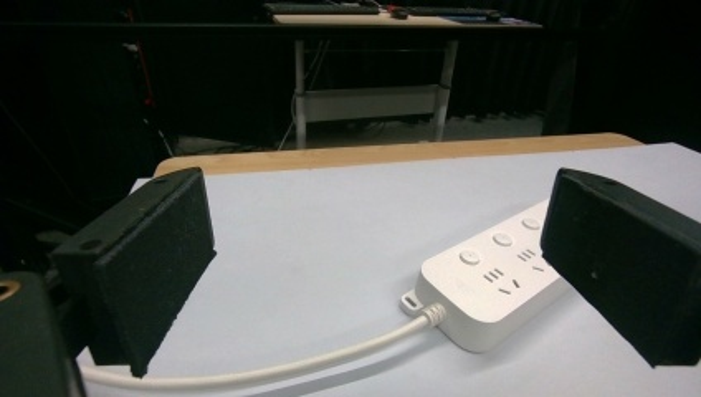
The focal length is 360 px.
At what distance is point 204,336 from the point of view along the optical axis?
0.249m

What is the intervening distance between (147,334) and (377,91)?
1.972 metres

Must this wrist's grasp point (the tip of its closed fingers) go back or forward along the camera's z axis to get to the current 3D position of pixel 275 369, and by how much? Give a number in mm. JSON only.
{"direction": "forward", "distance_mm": 95}

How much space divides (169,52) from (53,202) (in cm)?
94.4

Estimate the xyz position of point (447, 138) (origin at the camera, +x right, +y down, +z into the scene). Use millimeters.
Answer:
(670, -422, 2492)

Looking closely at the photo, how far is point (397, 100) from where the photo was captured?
196.4cm

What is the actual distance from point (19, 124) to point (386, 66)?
180.5 cm

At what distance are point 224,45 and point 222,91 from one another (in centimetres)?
23.6

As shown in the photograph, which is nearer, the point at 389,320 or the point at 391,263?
the point at 389,320

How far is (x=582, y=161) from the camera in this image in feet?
1.727

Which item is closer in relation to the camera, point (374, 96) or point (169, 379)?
point (169, 379)

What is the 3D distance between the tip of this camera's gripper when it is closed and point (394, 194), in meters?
0.314

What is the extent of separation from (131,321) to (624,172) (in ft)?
1.985

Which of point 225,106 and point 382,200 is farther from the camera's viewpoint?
point 225,106

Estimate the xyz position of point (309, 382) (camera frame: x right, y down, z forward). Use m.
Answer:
(-0.025, 0.114, 0.222)

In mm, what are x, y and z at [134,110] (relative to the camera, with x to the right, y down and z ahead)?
(-804, -331, 1328)

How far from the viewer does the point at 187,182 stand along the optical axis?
0.086 m

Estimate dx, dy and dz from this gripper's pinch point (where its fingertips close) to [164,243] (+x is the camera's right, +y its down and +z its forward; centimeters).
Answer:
(-4.9, 0.8, -3.6)

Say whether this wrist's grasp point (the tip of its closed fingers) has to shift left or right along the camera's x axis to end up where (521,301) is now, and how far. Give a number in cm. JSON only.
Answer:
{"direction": "right", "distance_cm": 10.8}

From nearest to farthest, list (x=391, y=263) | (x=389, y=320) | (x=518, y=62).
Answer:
(x=389, y=320) < (x=391, y=263) < (x=518, y=62)

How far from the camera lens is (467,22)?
1388 mm

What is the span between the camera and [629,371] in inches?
9.36

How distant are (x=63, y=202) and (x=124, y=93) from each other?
0.442 meters

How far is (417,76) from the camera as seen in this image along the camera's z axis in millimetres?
2326

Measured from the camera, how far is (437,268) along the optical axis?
27.4 cm

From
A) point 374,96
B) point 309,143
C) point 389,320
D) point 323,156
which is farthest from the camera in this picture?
point 309,143

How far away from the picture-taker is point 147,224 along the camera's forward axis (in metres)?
0.070
